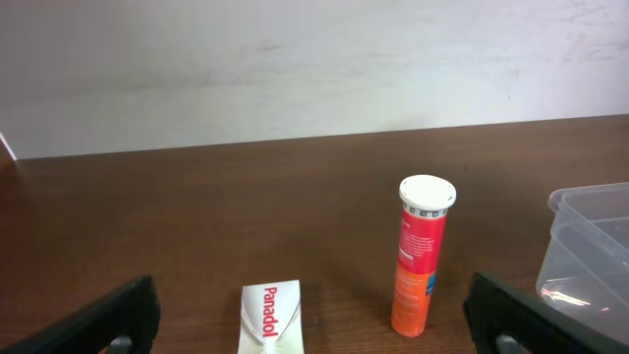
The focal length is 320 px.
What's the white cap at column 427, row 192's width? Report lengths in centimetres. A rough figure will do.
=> Approximately 3 centimetres
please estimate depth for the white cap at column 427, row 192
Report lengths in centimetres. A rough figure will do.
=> Approximately 20 centimetres
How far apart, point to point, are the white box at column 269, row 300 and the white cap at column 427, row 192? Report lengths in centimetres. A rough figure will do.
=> Approximately 15 centimetres
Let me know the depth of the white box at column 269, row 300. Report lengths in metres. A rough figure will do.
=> Approximately 0.26 metres
